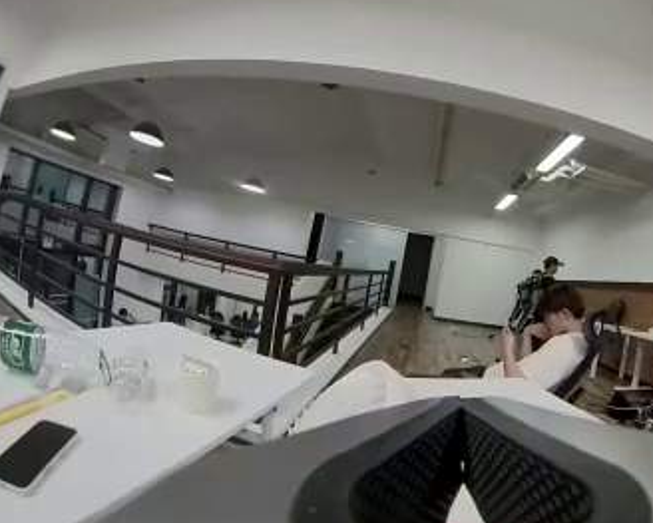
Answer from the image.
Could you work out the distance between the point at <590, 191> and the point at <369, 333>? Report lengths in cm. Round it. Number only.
429
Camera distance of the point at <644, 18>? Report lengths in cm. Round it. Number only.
89
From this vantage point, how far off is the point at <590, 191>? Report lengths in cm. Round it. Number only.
353
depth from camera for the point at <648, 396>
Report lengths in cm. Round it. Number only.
178
